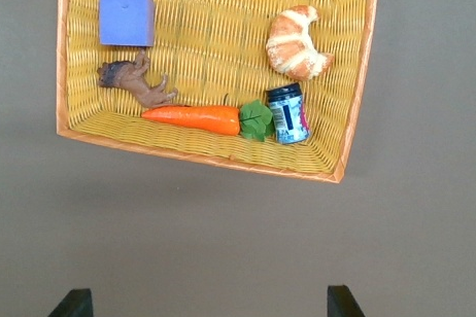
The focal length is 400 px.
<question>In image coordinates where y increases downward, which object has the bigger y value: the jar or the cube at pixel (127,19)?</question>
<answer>the jar</answer>
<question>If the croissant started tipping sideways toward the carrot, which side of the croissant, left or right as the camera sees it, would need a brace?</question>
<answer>left</answer>
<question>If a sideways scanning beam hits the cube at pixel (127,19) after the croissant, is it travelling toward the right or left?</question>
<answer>left</answer>
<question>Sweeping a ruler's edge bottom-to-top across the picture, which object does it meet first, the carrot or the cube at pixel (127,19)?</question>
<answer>the carrot</answer>
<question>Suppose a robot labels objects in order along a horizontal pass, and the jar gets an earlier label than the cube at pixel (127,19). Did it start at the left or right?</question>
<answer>right</answer>
